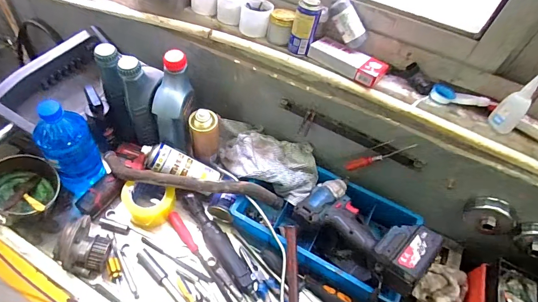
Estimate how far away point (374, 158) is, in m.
0.659
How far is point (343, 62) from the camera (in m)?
0.619
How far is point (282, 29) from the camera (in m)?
0.646
